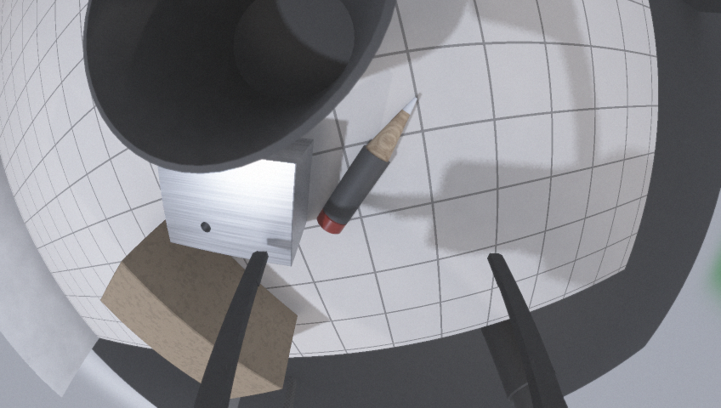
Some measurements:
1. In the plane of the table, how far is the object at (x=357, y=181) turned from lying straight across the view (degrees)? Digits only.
57
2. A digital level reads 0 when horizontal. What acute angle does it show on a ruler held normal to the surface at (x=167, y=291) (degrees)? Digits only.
0
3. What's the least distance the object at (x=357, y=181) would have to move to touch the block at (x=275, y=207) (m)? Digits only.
0.008
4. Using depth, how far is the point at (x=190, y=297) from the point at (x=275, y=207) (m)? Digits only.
0.091
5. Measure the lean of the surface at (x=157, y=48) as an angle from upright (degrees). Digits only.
5
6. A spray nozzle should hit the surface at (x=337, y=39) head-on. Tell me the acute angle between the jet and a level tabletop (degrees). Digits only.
90
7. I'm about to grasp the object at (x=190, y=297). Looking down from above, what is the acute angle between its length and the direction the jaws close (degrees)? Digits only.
53
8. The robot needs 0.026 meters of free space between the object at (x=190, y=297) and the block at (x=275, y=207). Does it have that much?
no
